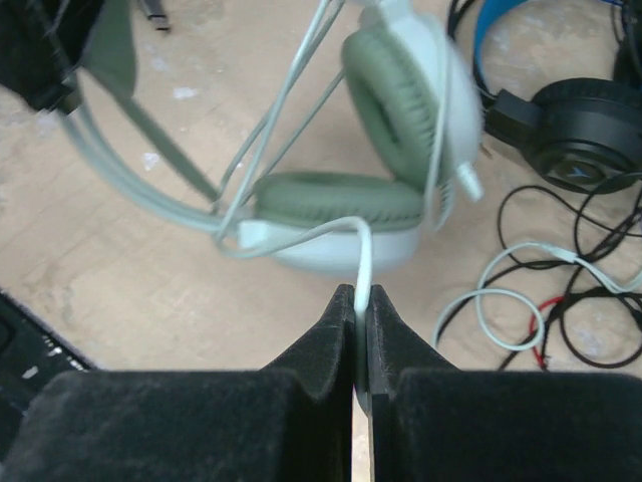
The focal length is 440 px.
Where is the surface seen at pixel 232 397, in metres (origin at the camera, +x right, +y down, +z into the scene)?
(-0.007, 0.012, 0.034)

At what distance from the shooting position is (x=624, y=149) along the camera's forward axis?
0.279 m

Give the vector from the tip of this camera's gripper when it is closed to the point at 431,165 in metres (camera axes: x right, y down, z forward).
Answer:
(0.044, -0.057, 0.074)

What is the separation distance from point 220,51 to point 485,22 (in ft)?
0.787

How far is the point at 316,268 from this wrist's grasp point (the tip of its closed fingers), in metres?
0.081

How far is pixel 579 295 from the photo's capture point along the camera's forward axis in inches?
14.09

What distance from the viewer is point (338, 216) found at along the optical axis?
221mm

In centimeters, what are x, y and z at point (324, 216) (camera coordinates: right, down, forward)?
(0.2, -1.2, 22.1)

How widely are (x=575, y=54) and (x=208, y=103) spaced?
340 millimetres

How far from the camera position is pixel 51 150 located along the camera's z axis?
437mm

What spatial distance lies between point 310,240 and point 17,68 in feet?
0.430

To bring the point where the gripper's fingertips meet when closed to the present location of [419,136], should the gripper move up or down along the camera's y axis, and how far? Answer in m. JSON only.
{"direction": "up", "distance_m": 0.071}

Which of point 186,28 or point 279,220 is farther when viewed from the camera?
point 186,28

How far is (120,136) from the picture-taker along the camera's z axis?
42.9cm

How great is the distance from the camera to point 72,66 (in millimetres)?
199

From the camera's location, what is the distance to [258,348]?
1.312ft

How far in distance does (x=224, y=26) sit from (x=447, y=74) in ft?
0.923

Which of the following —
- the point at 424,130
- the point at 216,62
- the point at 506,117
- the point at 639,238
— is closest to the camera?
the point at 424,130

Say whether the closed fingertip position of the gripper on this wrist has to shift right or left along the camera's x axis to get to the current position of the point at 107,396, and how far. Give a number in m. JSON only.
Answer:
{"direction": "left", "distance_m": 0.030}

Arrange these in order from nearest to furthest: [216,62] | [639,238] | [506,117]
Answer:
[506,117] → [639,238] → [216,62]

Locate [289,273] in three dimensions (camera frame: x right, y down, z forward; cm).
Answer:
(-2.7, 3.0, 40.0)

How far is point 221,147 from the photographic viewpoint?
0.415 metres

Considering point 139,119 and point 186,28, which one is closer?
point 139,119

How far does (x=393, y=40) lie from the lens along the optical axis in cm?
21.8

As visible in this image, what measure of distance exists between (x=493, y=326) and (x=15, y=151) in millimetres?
474

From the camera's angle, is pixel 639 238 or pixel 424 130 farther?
pixel 639 238

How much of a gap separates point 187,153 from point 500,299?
31.5cm
